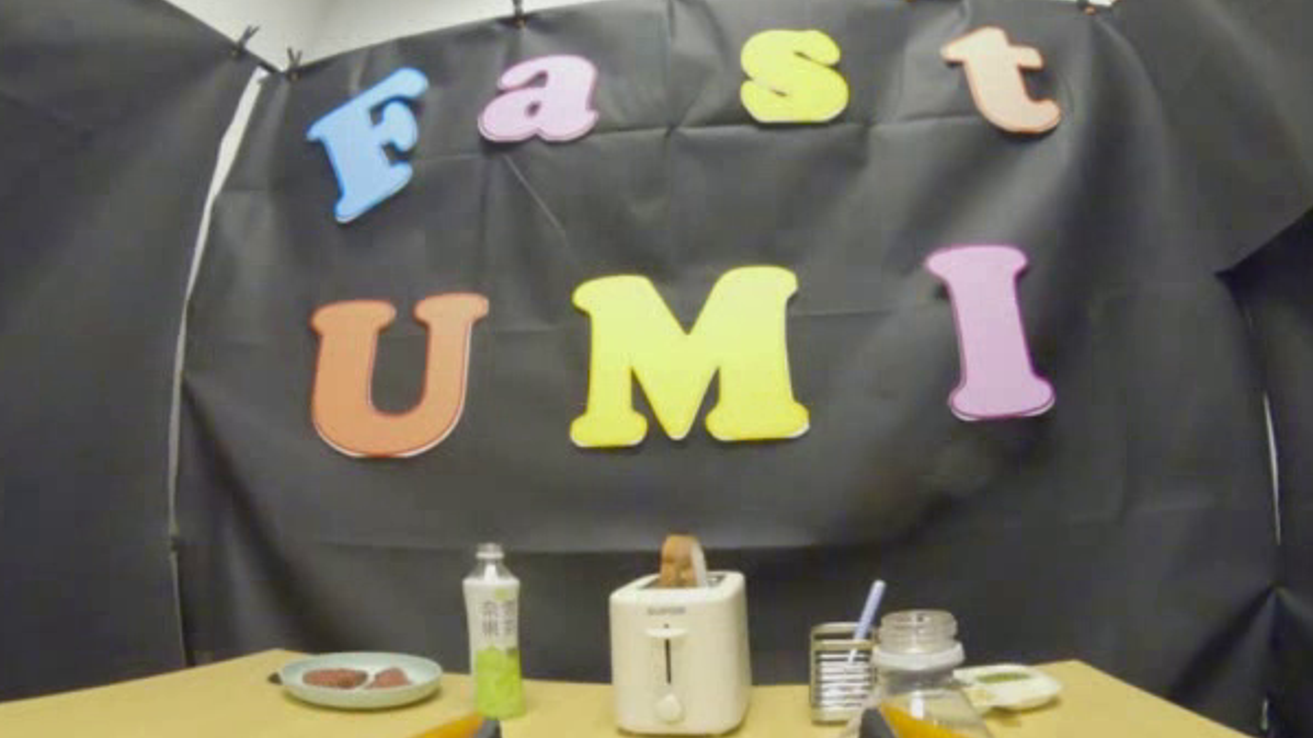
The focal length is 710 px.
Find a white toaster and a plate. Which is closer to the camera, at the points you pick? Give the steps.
White toaster: pixel (678, 653), depth ≈ 63.8 cm
Plate: pixel (360, 679), depth ≈ 73.2 cm
Comparison: 63.8 < 73.2
Closer to the camera: white toaster
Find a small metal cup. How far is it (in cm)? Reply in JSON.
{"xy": [838, 673], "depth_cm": 67.5}
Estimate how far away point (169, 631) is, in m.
0.96
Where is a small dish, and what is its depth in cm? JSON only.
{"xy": [1009, 688], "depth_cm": 65.2}
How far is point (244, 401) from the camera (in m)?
1.06
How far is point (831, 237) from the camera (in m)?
1.03
